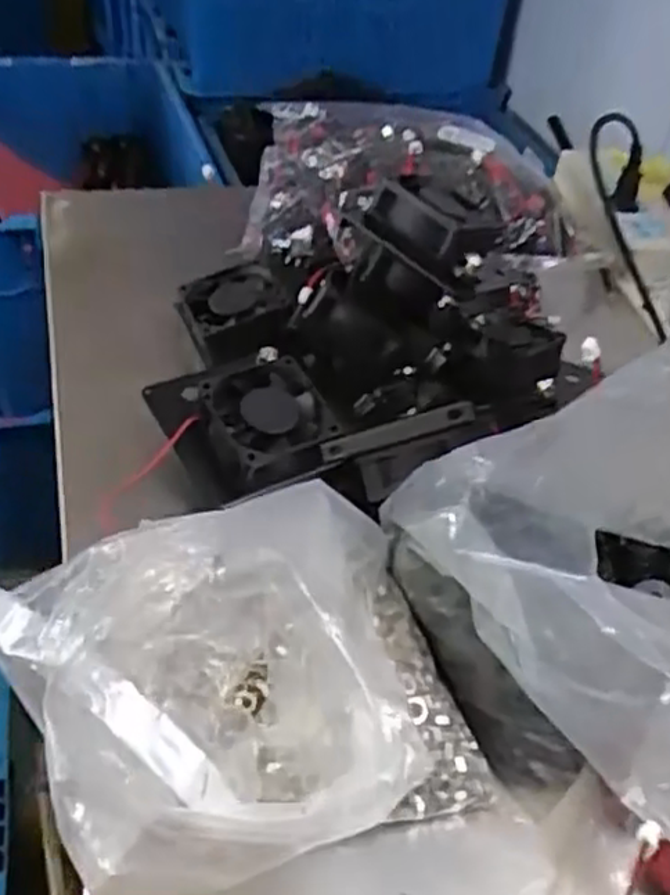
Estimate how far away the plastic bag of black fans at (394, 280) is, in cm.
58.5
